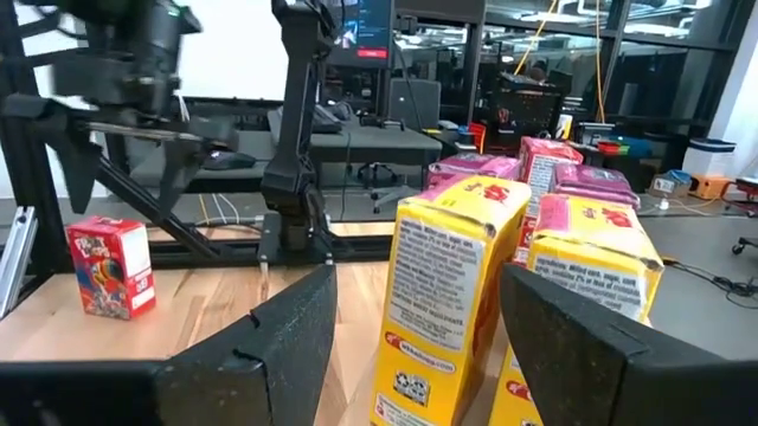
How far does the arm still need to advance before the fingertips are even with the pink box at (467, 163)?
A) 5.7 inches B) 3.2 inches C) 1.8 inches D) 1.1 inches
A)
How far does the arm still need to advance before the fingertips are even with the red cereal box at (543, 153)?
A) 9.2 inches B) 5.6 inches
A)
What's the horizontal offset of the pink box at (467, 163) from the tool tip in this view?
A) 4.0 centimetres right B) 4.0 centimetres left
A)
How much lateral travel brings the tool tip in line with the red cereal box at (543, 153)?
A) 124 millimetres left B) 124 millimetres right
B)
